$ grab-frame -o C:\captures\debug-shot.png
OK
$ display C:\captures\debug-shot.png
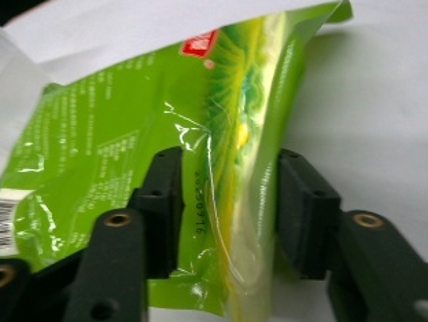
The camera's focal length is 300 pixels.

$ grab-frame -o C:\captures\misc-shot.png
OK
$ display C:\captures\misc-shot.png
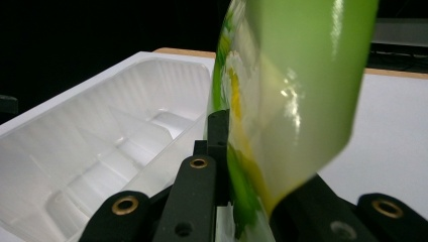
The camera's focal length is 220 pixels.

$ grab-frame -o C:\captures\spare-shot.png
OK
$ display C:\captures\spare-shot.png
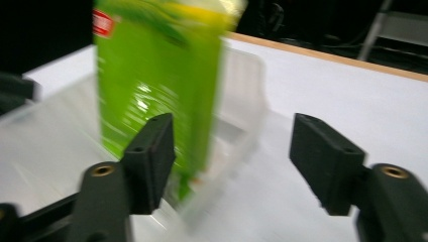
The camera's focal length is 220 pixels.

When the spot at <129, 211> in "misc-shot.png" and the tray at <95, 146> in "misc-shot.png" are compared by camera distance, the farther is the tray at <95, 146> in "misc-shot.png".
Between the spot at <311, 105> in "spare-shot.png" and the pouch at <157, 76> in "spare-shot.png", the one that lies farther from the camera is the spot at <311, 105> in "spare-shot.png".
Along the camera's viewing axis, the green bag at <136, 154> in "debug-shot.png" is 133 mm out.
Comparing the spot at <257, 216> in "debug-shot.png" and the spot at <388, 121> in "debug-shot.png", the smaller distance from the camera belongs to the spot at <257, 216> in "debug-shot.png".
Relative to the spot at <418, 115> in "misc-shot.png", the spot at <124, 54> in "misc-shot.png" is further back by 894 mm.
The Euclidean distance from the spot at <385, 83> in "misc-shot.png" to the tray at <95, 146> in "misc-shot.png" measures 431 mm.
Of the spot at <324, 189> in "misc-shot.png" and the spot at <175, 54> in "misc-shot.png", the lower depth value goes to the spot at <324, 189> in "misc-shot.png".
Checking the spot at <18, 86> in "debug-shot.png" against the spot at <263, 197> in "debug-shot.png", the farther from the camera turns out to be the spot at <18, 86> in "debug-shot.png".
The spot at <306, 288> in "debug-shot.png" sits 109 mm from the camera.
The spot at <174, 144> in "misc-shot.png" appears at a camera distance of 229 mm.
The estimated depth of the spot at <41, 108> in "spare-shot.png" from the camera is 179 mm.
